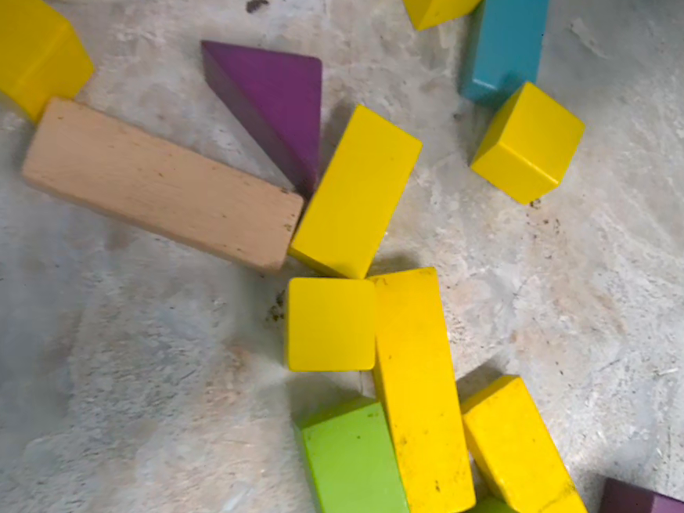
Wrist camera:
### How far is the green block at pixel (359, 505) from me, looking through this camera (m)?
~0.180 m

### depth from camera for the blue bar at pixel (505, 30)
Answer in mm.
~224 mm

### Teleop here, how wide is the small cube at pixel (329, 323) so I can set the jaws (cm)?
~3.1 cm

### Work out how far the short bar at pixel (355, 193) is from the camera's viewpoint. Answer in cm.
~20.1 cm

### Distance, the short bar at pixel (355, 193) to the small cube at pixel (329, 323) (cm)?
~5.1 cm

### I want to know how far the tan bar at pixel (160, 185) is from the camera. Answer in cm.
~18.4 cm

